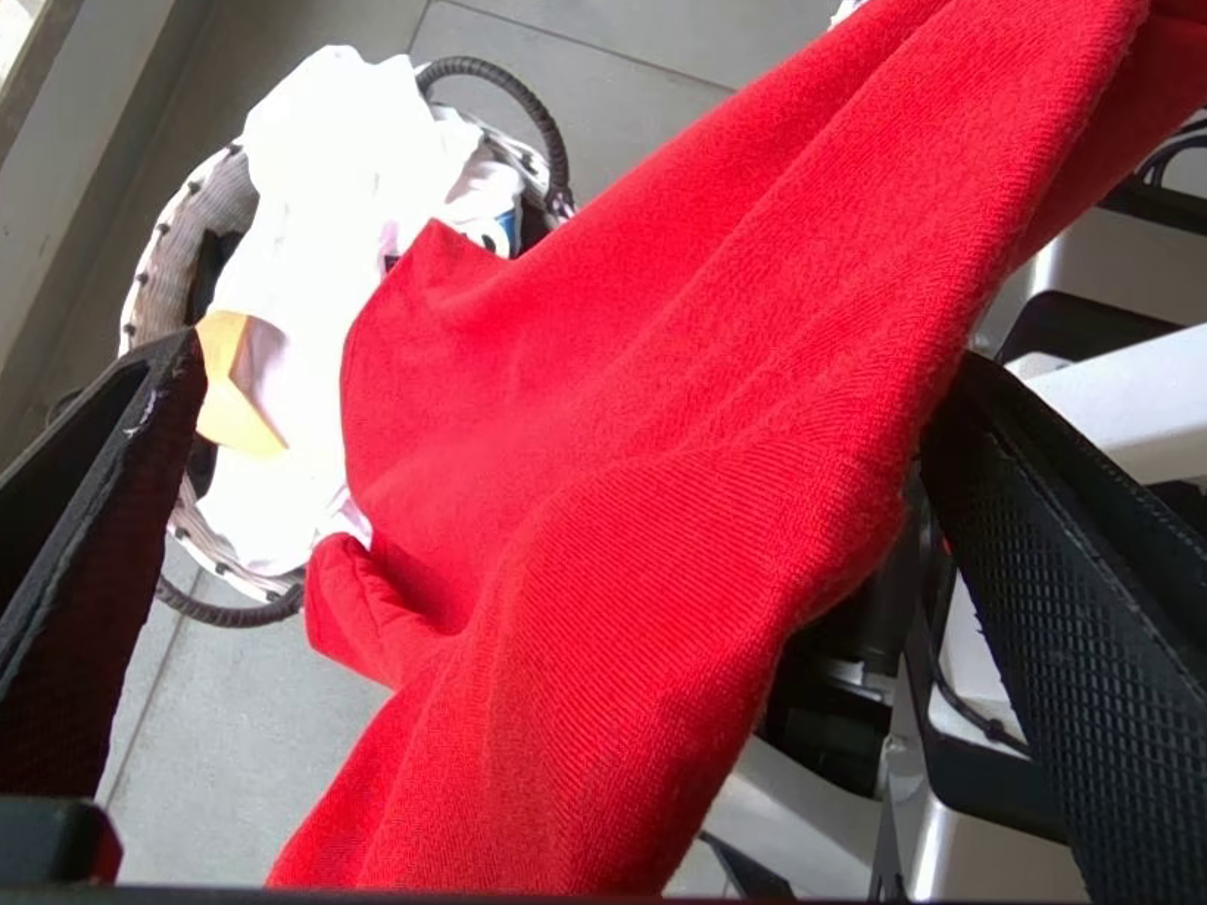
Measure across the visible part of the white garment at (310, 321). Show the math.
Actual size ≈ 35.0 cm
Edge pixels: (218, 531), (415, 87)
Size in pixels = sqrt((415 - 218)^2 + (531 - 87)^2) = 486 px
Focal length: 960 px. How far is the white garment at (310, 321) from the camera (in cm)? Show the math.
Distance from the camera = focal length * actual size / size in pixels = 960 * 35.0 / 486 = 69.1 cm
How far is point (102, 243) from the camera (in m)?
1.06
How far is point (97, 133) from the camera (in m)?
0.97
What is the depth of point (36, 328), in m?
0.98
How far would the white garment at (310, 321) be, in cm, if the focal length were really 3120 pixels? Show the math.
Distance from the camera = focal length * actual size / size in pixels = 3120 * 35.0 / 486 = 224.7 cm
